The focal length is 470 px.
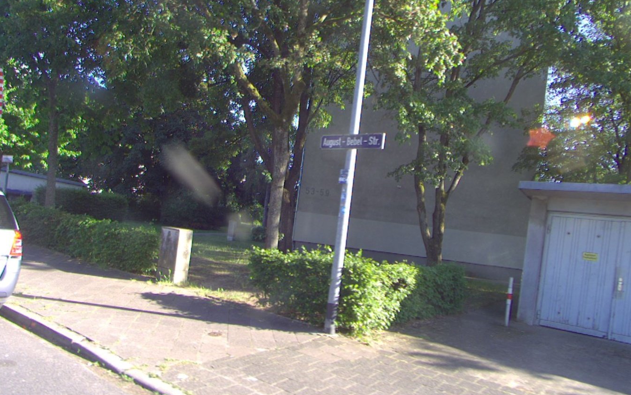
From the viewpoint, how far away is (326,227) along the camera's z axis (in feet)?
71.7

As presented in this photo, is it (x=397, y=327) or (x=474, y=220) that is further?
(x=474, y=220)

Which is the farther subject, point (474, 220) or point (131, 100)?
point (474, 220)

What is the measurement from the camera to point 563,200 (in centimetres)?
957

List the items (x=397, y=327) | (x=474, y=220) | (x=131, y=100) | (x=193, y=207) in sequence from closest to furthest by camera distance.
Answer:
(x=397, y=327) < (x=131, y=100) < (x=474, y=220) < (x=193, y=207)

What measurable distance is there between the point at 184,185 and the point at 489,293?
39.2m

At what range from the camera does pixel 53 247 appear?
1169 cm

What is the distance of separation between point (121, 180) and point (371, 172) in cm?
3082

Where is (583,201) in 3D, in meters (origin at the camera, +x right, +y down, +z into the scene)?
(5.23, 0.09, 9.38)

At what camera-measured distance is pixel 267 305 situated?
287 inches

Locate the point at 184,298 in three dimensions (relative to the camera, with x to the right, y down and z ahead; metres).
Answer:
(-2.25, 1.65, 7.76)

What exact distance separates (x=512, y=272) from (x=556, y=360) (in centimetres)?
1567

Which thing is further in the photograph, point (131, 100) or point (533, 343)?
point (131, 100)

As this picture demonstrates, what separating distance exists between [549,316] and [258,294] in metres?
5.94

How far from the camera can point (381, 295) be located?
685cm

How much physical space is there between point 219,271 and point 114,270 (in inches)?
88.5

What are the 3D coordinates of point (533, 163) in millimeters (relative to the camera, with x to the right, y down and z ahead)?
(9769, -1428, 21574)

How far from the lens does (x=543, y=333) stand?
8764mm

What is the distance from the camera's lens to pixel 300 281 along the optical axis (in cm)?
692

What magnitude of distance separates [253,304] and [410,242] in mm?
14854

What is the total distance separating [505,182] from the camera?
21590mm

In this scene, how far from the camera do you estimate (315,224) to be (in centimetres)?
2191

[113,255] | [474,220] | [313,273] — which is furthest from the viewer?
[474,220]
